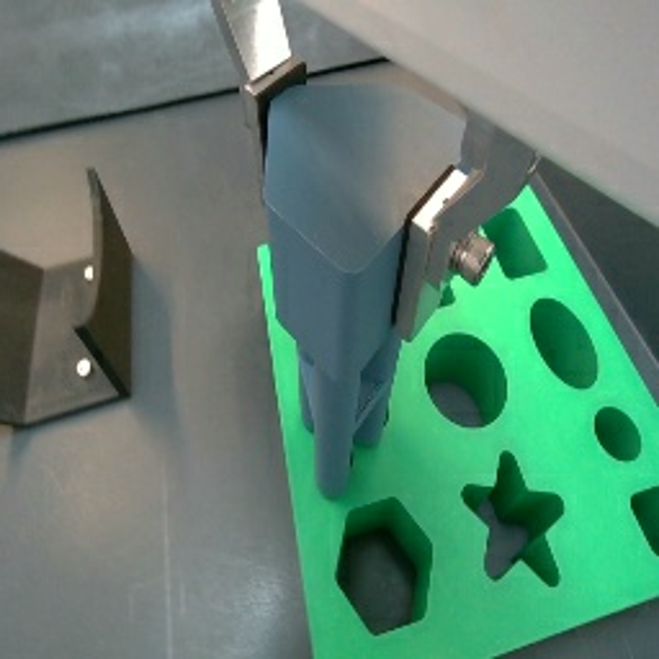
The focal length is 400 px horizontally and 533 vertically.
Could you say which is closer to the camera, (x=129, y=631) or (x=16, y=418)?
(x=129, y=631)

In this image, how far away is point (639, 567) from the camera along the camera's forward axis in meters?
0.209

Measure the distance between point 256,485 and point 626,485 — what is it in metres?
0.228

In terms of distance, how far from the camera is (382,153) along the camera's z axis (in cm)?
12.7

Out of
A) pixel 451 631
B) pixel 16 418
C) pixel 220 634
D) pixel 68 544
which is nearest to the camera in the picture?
pixel 451 631

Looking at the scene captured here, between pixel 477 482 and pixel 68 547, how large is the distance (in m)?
0.266

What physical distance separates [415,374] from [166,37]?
41.3cm

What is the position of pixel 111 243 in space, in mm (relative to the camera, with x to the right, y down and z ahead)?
(-171, -53, 325)

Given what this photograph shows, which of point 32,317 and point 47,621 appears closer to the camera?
point 47,621

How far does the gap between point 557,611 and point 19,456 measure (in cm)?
35.7

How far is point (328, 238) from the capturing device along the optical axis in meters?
0.113

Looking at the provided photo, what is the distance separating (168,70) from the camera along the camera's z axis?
0.467 m

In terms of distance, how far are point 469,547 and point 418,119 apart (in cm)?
16.9

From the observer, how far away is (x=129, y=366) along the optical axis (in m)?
0.321

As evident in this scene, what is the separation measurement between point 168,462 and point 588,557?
266 mm

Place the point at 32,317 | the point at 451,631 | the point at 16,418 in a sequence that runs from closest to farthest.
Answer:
the point at 451,631 < the point at 16,418 < the point at 32,317

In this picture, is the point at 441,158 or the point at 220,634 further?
the point at 220,634

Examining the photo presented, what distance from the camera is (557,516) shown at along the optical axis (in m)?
0.227

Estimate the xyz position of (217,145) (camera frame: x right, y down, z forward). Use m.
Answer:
(-0.115, -0.152, 0.442)

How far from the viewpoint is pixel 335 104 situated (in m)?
0.138

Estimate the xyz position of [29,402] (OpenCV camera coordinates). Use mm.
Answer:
(-226, 43, 307)

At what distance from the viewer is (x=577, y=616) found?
0.200 metres

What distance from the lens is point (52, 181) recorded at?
423 millimetres
